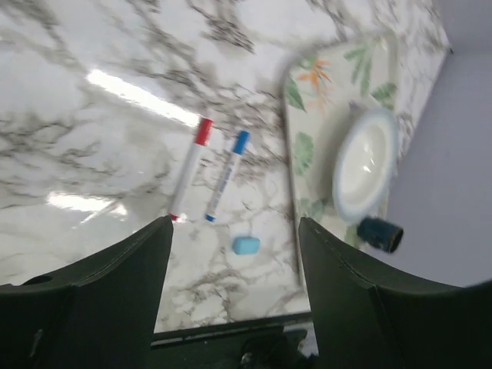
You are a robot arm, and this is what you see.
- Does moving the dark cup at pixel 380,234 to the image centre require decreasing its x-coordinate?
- yes
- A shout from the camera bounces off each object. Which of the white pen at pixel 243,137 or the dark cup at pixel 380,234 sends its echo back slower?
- the dark cup
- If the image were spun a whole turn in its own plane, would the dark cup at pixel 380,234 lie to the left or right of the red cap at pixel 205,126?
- right
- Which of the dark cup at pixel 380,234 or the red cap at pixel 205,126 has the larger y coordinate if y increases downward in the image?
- the dark cup
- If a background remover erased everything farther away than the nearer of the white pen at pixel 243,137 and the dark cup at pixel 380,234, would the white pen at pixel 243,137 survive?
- yes
